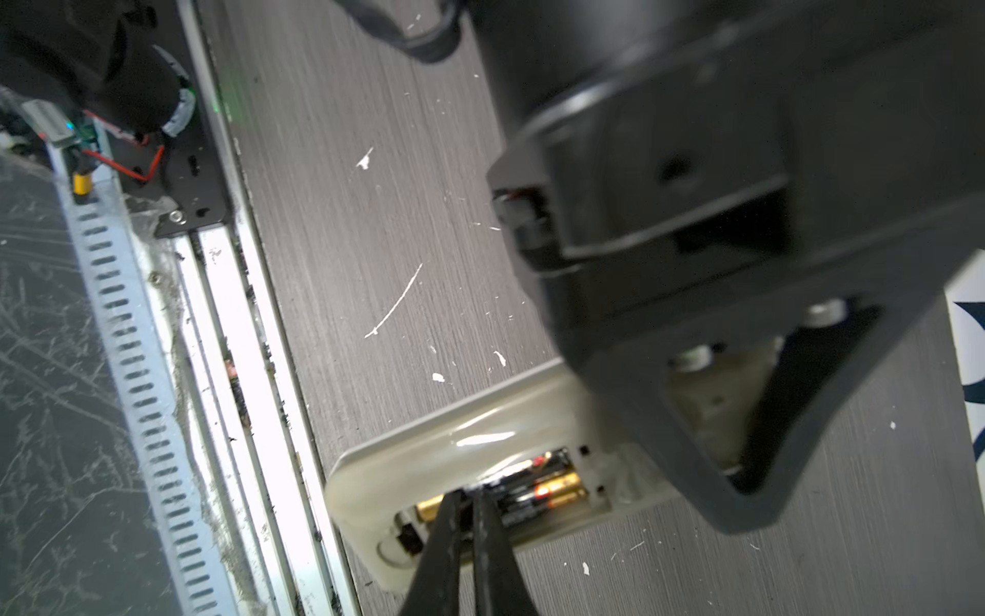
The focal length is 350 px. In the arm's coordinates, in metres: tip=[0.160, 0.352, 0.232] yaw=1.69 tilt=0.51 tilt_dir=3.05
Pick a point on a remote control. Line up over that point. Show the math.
Remote control: pixel (452, 442)
Spot straight below the gripper: (438, 379)
Gap right in the image ≈ -0.004 m
Gap up in the image ≈ 0.018 m, after correcting for the viewing angle (in raw pixels, the point is below the landing spot)
Image right, in the arm's axes = (cos(yaw), sin(yaw)) = (cos(1.69), sin(1.69)) = (-0.119, 0.993)
Image up, in the arm's axes = (-sin(yaw), cos(yaw)) = (-0.993, -0.119)
Move = gap right * image right + gap up * image up = -0.004 * (-0.119, 0.993) + 0.018 * (-0.993, -0.119) = (-0.017, -0.006) m
New position = tip + move = (0.160, 0.352) + (-0.017, -0.006) = (0.143, 0.346) m
Distance to move = sqrt((-0.017)^2 + (-0.006)^2) = 0.018 m
Already lined up (within 0.02 m)? 0.018 < 0.02, so yes
